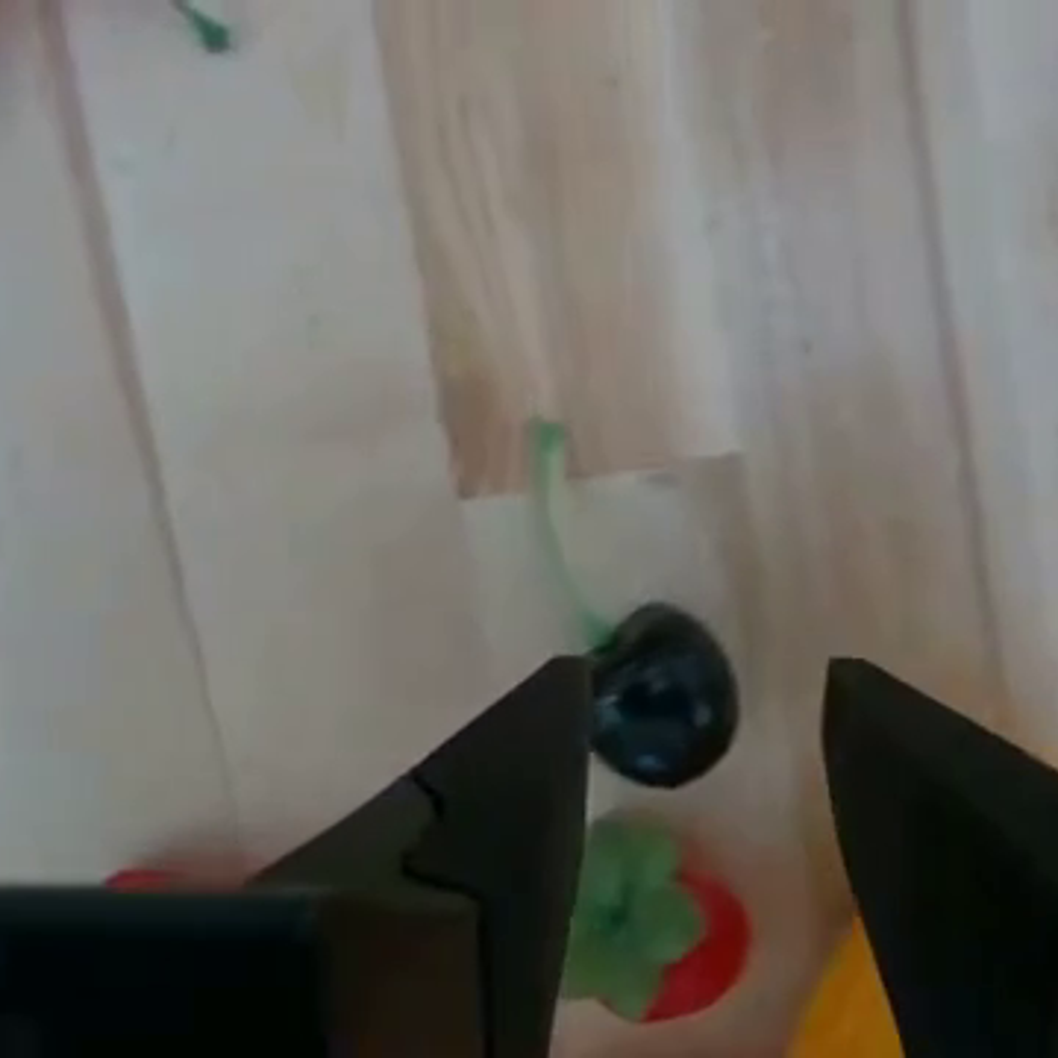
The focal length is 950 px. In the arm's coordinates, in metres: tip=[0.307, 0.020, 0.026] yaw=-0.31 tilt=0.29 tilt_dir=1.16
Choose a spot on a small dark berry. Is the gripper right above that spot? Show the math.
Small dark berry: at (665, 700)
Where the gripper would land: (693, 653)
Gap right in the picture ~ -0.003 m
Gap up in the picture ~ -0.006 m
Picture right, in the arm's axes = (cos(yaw), sin(yaw)) = (cos(-0.31), sin(-0.31)) = (0.952, -0.305)
Picture up, in the arm's axes = (-sin(yaw), cos(yaw)) = (0.305, 0.952)
Move = gap right * picture right + gap up * picture up = -0.003 * (0.952, -0.305) + (-0.006) * (0.305, 0.952) = (-0.005, -0.005) m
Goal = tip + move = (0.307, 0.020) + (-0.005, -0.005) = (0.302, 0.015) m
Distance to move = sqrt((-0.005)**2 + (-0.005)**2) = 0.007 m
Lined up (within 0.02 m)? 0.007 < 0.02, so yes
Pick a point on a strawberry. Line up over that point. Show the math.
Strawberry: at (665, 918)
Where the gripper would land: (693, 653)
Gap right in the picture ~ -0.003 m
Gap up in the picture ~ -0.039 m
Picture right, in the arm's axes = (cos(yaw), sin(yaw)) = (cos(-0.31), sin(-0.31)) = (0.952, -0.305)
Picture up, in the arm's axes = (-sin(yaw), cos(yaw)) = (0.305, 0.952)
Move = gap right * picture right + gap up * picture up = -0.003 * (0.952, -0.305) + (-0.039) * (0.305, 0.952) = (-0.015, -0.036) m
Goal = tip + move = (0.307, 0.020) + (-0.015, -0.036) = (0.292, -0.016) m
Distance to move = sqrt((-0.015)**2 + (-0.036)**2) = 0.039 m
Lined up already (within 0.02 m)? 0.039 >= 0.02, so no
